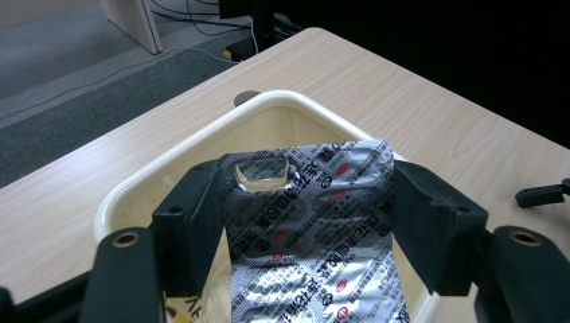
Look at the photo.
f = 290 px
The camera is 0.29 m above the table.
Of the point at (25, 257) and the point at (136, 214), the point at (136, 214) is higher.
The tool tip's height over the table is 0.20 m.
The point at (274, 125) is 0.13 m above the table.
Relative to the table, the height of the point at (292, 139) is 0.11 m.
